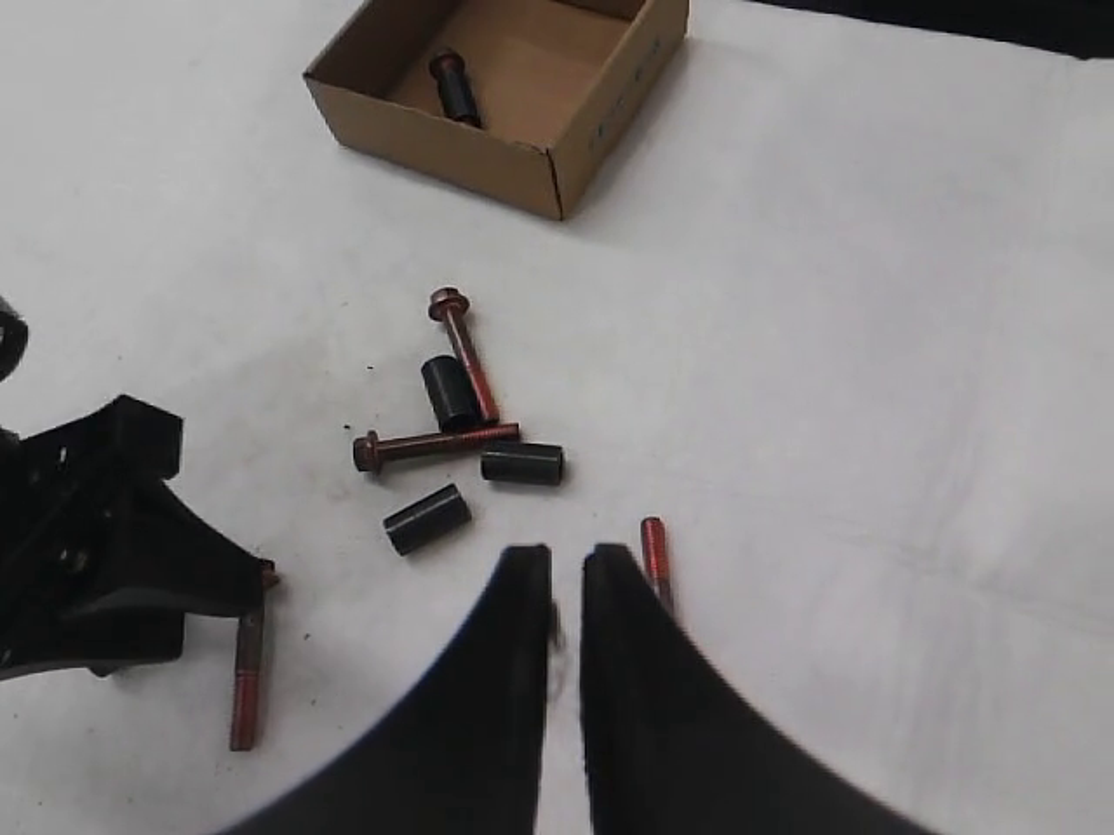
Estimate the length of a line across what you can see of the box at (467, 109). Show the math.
True size: about 17.6 cm
Edges: (319, 109), (637, 109)
Size in pixels = 637 - 319 = 318 px
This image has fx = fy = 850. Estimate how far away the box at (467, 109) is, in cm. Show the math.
Depth = focal length * true size / size in pixels = 850 * 17.6 / 318 = 47.0 cm
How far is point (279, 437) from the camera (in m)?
0.41
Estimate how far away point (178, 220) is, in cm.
48.9
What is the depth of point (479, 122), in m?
0.48
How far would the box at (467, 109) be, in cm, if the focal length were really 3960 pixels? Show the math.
Depth = focal length * true size / size in pixels = 3960 * 17.6 / 318 = 219.2 cm
